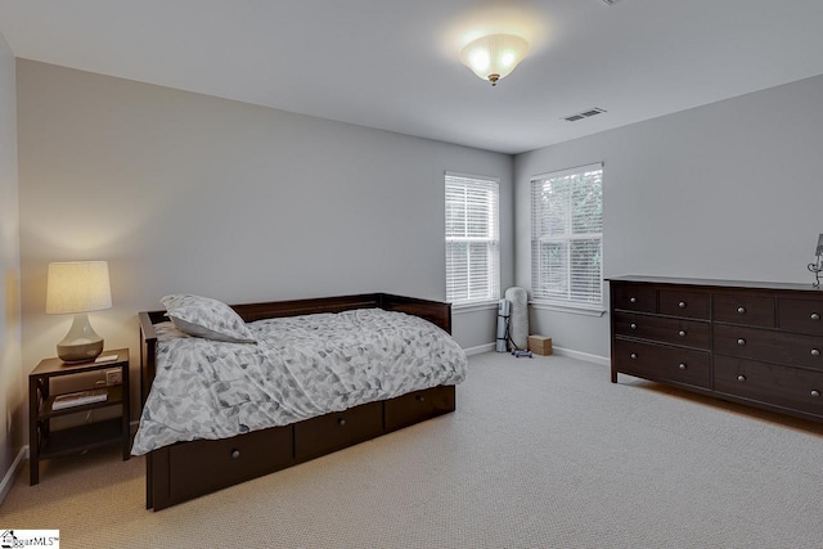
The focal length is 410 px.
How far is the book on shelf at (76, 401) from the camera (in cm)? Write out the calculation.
Opposite edges: (52, 404), (107, 394)
Physical size ≈ 33.1 cm
Size in pixels = √((107 - 52)² + (404 - 394)²) = 56 px
Distance from the camera = focal length · physical size / size in pixels = 410 · 33.1 / 56 = 242.3 cm
